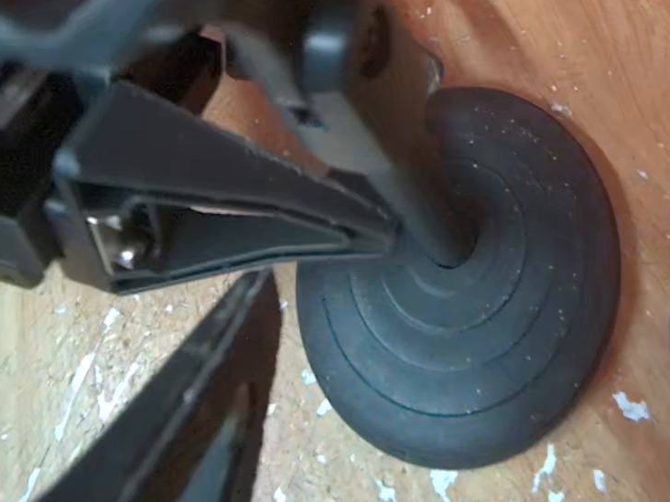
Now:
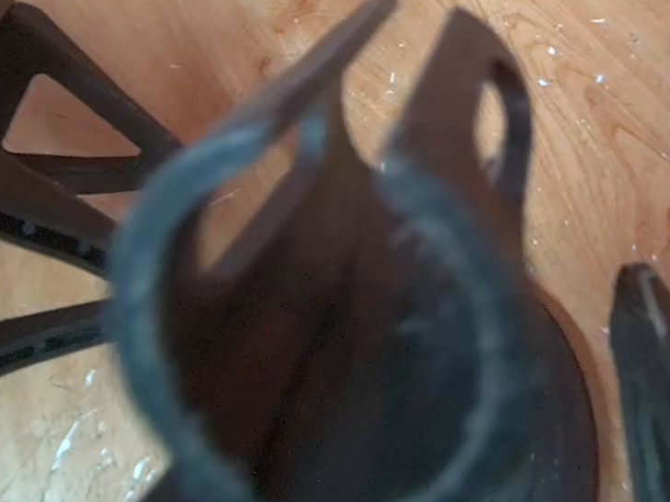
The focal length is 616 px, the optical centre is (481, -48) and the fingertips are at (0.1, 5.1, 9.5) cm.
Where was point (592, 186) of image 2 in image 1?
[640, 42]
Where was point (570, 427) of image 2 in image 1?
[594, 250]
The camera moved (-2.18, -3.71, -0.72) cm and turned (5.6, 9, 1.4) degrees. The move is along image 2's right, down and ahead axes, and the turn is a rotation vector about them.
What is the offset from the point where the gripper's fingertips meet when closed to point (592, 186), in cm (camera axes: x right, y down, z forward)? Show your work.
Same point in image 1: (640, 42)
Lens distortion: small, but non-square pixels can throw off triangulation
Depth ≈ 27.4 cm
Right of the camera ≈ 5.0 cm
Down from the camera ≈ 9.8 cm
Offset = (right, down, depth) - fingertips = (5.0, 9.8, 27.4) - (0.1, 5.1, 9.5) = (4.9, 4.7, 17.9) cm
Is that point where the fingertips would close? no
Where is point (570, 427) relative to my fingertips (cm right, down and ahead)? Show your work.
Same point in image 1: (594, 250)
Lens distortion: small, but non-square pixels can throw off triangulation
Depth ≈ 21.1 cm
Right of the camera ≈ 3.1 cm
Down from the camera ≈ 15.2 cm
Offset = (right, down, depth) - fingertips = (3.1, 15.2, 21.1) - (0.1, 5.1, 9.5) = (3.0, 10.1, 11.6) cm
Is that point where the fingertips would close? no
